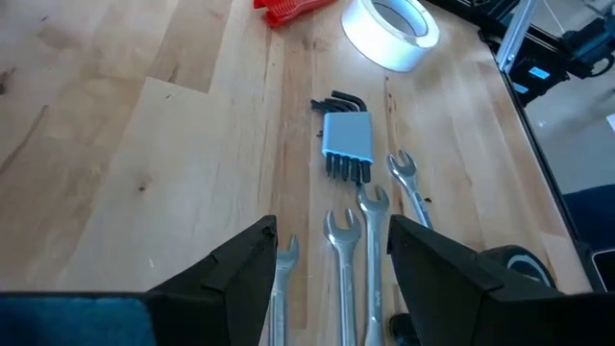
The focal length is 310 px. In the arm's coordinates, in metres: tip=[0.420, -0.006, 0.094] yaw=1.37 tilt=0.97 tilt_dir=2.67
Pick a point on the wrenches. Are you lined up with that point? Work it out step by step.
Wrenches: pixel (351, 251)
Spot straight below the gripper: (266, 291)
Error right in the image ≈ 0.060 m
Error up in the image ≈ 0.033 m
Image right, in the arm's axes = (cos(yaw), sin(yaw)) = (cos(1.37), sin(1.37)) = (0.199, 0.980)
Image up, in the arm's axes = (-sin(yaw), cos(yaw)) = (-0.980, 0.199)
Move = error right × image right + error up × image up = 0.060 × (0.199, 0.980) + 0.033 × (-0.980, 0.199) = (-0.020, 0.065) m
New position = tip + move = (0.420, -0.006) + (-0.020, 0.065) = (0.400, 0.059) m
Length of the move = √((-0.020)² + 0.065²) = 0.068 m
Lined up (within 0.02 m)? 0.068 ≥ 0.02, so no
